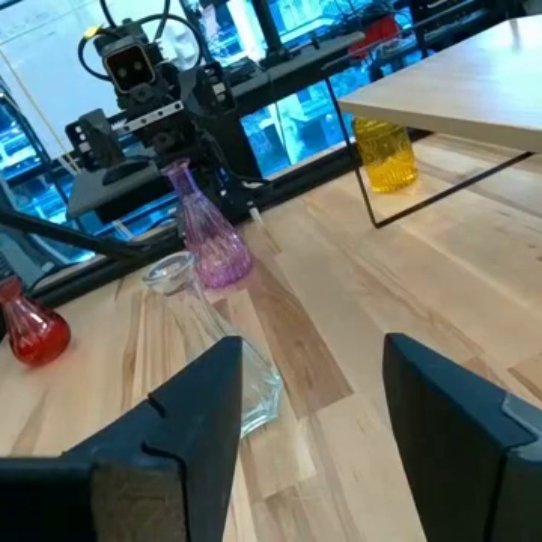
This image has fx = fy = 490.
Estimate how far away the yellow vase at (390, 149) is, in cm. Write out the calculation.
True size ≈ 6.1 cm
Endpoints: (361, 159), (410, 143)
Size in pixels = √((410 - 361)² + (159 - 143)²) = 52 px
Distance from the camera = focal length · true size / size in pixels = 490 · 6.1 / 52 = 57.5 cm
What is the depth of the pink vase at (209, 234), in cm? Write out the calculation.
True size ≈ 15.0 cm
Endpoints: (173, 162), (233, 282)
Size in pixels = √((233 - 173)² + (282 - 162)²) = 134 px
Distance from the camera = focal length · true size / size in pixels = 490 · 15.0 / 134 = 54.9 cm
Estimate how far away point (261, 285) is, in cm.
53.4
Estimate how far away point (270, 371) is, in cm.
39.1
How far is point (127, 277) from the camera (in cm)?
73.0
